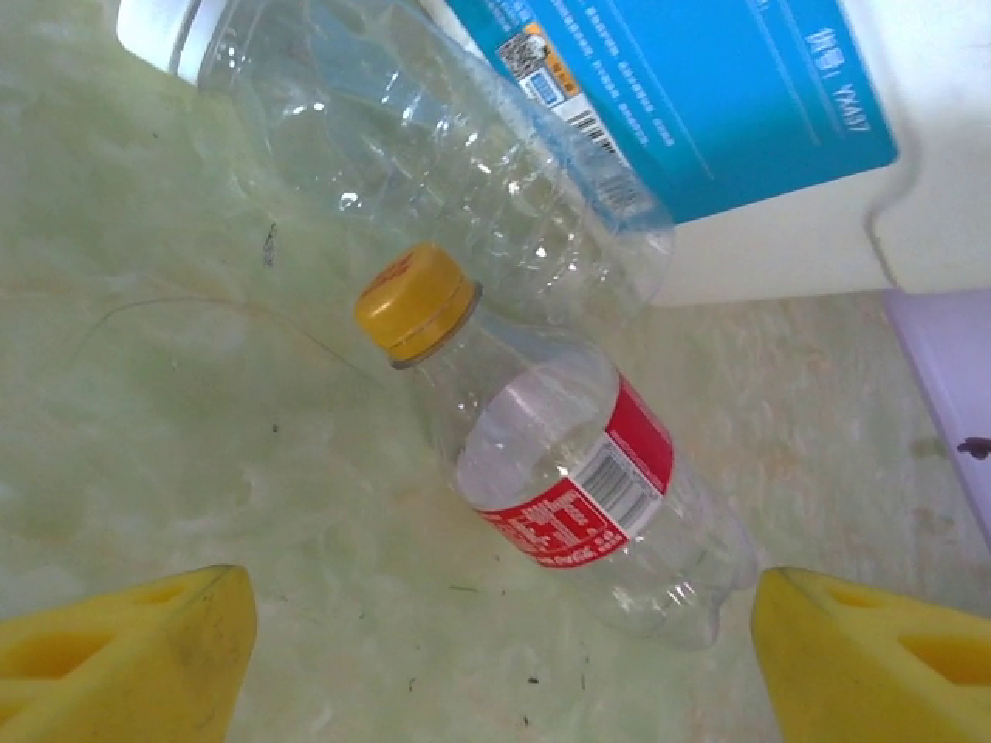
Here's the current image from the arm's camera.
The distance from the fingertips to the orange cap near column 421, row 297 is eight centimetres.
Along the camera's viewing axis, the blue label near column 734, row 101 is seventeen centimetres out.
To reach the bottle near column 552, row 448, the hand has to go right.
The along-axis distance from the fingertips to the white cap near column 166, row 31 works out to eight centimetres.
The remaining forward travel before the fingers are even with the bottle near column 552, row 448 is six centimetres.
